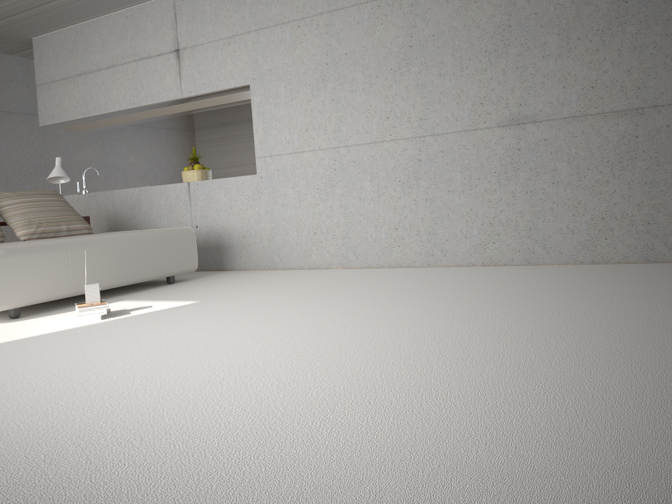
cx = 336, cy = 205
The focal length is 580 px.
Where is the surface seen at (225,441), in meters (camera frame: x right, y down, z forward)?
(-0.31, 0.66, 1.63)

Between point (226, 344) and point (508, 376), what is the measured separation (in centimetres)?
139

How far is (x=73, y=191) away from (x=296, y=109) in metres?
5.03

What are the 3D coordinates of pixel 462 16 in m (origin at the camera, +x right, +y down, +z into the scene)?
(1.10, -1.64, 5.04)

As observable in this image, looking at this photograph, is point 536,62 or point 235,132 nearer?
point 536,62

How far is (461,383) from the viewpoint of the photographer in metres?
1.97

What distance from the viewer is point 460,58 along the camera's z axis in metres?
5.06

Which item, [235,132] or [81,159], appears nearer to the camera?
[81,159]

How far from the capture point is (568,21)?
4.64 metres

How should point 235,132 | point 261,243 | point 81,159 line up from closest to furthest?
point 261,243
point 81,159
point 235,132

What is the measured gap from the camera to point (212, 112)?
11.5 metres

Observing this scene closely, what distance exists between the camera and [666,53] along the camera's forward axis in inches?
171

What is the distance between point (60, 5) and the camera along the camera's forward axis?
261 inches

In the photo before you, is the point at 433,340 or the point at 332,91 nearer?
the point at 433,340

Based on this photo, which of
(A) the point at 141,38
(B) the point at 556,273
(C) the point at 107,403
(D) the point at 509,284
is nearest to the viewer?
(C) the point at 107,403

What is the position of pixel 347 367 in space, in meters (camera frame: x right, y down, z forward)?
(0.04, 0.63, 2.27)

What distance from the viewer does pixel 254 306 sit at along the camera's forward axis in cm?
388

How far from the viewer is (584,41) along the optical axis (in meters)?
4.59

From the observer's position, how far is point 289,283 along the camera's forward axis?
16.1 ft

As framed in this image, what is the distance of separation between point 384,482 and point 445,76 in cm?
428

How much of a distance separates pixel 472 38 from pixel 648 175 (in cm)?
180

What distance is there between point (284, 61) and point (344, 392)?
4.49 metres

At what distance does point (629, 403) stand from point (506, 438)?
0.44 metres
